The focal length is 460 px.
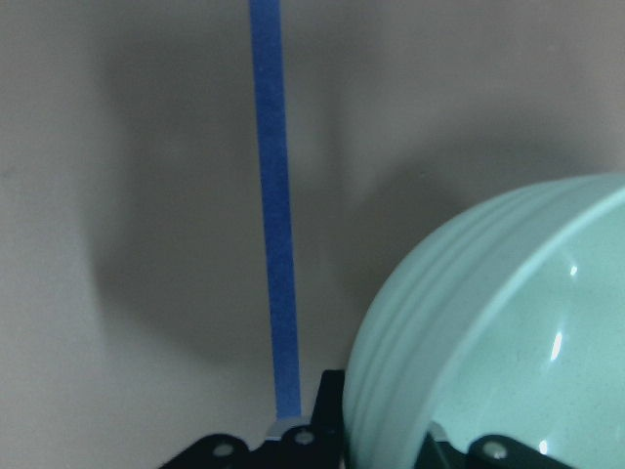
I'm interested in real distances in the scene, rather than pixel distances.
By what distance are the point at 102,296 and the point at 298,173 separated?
8.6 cm

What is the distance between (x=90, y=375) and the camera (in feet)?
0.574

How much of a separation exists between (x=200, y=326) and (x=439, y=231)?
0.326 ft

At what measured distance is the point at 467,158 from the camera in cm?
17.6

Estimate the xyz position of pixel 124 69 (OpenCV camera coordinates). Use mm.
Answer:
(-64, -53, 148)

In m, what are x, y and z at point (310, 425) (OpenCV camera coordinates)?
(-0.003, 0.047, 0.113)

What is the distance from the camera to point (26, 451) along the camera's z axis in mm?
177

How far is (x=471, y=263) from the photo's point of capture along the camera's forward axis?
10.7 cm

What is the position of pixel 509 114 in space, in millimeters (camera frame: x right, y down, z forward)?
(72, -46, 175)

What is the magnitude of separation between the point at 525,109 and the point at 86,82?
157 millimetres

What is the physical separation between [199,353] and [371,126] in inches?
4.31

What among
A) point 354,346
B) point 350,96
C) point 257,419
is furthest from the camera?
point 257,419

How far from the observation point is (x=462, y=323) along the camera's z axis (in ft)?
0.314

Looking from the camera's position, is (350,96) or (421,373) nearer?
(421,373)

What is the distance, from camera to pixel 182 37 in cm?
14.9

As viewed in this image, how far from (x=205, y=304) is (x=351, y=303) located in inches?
2.25

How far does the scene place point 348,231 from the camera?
17.6 centimetres

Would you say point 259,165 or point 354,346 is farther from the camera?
point 259,165

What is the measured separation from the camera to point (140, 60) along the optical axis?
5.85 inches

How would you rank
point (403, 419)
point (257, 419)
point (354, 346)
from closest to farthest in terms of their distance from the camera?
point (403, 419), point (354, 346), point (257, 419)

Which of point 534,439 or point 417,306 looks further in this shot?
point 534,439

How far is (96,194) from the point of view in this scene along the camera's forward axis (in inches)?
6.23

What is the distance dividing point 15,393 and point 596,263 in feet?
0.723
